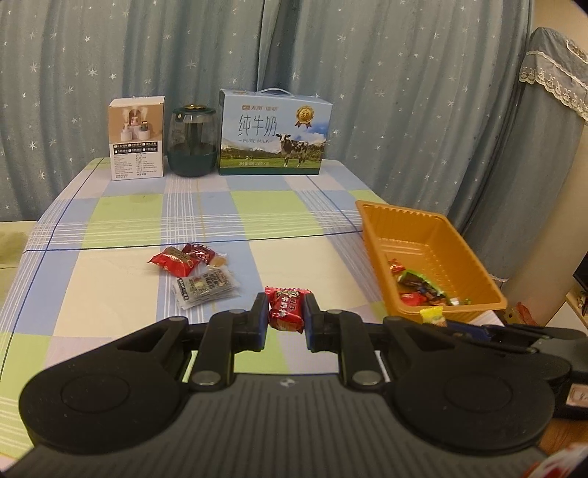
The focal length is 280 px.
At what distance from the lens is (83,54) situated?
0.50 m

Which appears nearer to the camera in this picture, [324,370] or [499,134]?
[324,370]

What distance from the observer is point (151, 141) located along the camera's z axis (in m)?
0.55

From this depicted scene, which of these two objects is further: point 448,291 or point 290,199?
point 290,199

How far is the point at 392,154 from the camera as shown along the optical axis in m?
1.09

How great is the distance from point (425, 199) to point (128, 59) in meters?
1.33

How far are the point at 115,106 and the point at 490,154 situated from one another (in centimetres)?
157.0

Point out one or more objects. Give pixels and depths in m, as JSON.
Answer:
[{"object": "checked tablecloth", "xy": [110, 293], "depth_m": 0.311}, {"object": "orange tray", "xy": [434, 235], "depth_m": 0.521}, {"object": "red snack packet", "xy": [286, 308], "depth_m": 0.135}, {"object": "starred curtain", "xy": [404, 92], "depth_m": 0.903}]

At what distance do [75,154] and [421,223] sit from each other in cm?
101.2

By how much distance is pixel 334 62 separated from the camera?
75.4 centimetres

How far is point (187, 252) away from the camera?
0.39 metres

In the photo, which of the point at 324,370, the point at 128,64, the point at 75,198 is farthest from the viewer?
the point at 128,64

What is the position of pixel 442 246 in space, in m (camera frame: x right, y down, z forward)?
(0.315, 0.028, 0.491)

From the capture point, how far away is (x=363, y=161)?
39.58 inches

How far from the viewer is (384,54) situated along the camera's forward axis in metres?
0.76

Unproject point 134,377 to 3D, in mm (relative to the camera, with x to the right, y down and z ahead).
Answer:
(-38, 36, 54)

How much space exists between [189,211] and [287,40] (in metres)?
0.60

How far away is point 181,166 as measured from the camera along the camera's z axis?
0.60 metres
